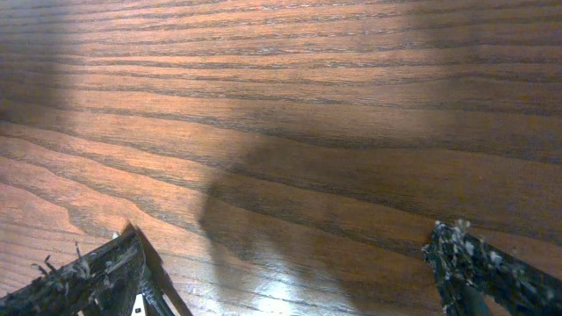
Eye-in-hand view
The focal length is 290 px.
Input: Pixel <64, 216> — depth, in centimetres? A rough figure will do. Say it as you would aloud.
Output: fifteen centimetres
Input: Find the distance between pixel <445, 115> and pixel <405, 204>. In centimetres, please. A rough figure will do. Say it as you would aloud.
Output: four centimetres
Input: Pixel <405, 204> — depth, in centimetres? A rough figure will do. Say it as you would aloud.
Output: ten centimetres
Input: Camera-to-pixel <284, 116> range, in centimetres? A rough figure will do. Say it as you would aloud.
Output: twelve centimetres
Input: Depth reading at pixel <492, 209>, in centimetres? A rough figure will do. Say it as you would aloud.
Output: nine centimetres
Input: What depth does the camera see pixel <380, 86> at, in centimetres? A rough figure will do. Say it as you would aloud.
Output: eleven centimetres
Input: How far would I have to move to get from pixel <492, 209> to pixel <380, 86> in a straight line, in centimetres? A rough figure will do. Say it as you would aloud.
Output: six centimetres
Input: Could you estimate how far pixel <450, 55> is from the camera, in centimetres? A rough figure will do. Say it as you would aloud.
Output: ten centimetres
